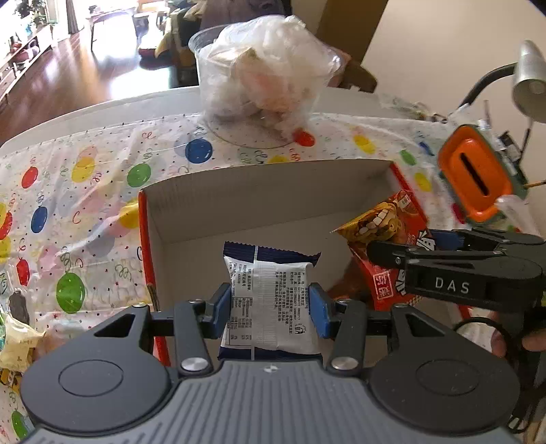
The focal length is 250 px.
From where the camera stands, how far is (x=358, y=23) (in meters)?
1.59

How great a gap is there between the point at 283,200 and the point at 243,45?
201 mm

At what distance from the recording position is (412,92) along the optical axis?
78.9cm

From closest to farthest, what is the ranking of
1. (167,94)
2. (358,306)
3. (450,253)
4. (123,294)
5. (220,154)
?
1. (358,306)
2. (450,253)
3. (123,294)
4. (220,154)
5. (167,94)

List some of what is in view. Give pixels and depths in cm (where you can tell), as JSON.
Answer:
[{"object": "red bag", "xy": [386, 229], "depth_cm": 19.0}, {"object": "orange-topped container", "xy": [474, 181], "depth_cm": 37.5}, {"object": "clear plastic bowl", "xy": [259, 89]}, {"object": "blue-and-white snack packet", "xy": [270, 294], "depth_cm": 14.3}, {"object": "balloon-print tablecloth", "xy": [85, 205], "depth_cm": 29.4}, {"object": "silver desk lamp", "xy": [529, 75]}]

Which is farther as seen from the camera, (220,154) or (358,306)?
(220,154)

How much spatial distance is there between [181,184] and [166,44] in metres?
1.92

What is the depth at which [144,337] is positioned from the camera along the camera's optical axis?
0.07 meters

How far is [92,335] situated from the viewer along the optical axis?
0.202ft

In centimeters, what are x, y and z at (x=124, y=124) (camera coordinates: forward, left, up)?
(38.0, 26.5, 18.7)

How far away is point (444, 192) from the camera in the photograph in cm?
44.2

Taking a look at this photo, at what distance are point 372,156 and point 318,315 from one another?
0.41 m

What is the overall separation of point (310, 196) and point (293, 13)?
1.96m

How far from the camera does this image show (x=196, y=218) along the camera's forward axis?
0.27 meters

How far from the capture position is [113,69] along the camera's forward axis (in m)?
1.82

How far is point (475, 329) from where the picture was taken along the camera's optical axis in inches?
11.64

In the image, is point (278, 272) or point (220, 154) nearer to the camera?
point (278, 272)

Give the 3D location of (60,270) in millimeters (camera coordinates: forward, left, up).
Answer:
(243, 270, -55)
